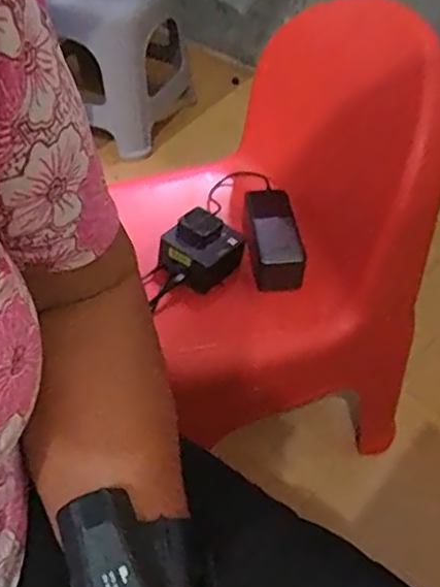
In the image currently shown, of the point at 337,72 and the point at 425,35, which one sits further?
the point at 337,72

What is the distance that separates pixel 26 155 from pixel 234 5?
1.33 meters

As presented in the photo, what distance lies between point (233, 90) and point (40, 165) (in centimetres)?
131.4

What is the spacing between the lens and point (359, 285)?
0.71 meters

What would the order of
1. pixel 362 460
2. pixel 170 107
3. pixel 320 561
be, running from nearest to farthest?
1. pixel 320 561
2. pixel 362 460
3. pixel 170 107

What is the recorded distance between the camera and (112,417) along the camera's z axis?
0.33m

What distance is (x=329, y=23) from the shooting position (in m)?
0.72

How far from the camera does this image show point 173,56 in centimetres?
134.6

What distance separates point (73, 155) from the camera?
27.8cm

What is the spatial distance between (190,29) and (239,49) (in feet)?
0.46

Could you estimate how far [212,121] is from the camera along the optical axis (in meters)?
1.54

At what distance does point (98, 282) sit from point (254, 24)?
1.24 meters

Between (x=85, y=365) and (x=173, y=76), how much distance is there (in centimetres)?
116.1

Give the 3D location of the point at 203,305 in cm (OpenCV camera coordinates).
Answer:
(-1.8, 1.4, 69.2)

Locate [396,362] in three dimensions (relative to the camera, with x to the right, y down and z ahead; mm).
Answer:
(219, 86, 765)

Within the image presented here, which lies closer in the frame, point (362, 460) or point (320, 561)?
point (320, 561)

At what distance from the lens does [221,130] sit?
153.6 centimetres

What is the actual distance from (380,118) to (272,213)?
17.1 centimetres

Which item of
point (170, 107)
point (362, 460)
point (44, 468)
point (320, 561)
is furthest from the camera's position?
point (170, 107)

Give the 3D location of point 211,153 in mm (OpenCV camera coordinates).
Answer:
(-20, -345, 1549)

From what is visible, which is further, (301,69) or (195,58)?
(195,58)

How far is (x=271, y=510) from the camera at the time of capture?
384 mm

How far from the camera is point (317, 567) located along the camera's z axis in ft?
1.17
